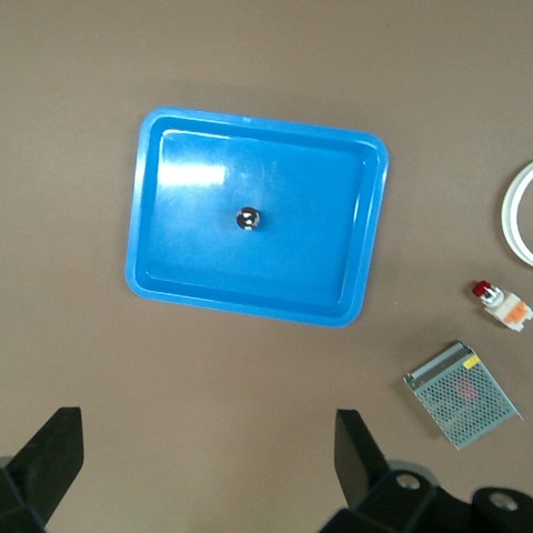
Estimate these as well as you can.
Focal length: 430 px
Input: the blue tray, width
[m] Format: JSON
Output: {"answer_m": 0.332}
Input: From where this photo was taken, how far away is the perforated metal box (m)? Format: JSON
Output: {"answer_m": 0.593}
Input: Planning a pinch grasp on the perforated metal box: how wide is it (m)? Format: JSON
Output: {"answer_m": 0.100}
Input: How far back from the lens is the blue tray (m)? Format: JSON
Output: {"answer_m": 0.599}
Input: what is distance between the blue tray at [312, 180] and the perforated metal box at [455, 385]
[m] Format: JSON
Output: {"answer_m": 0.348}
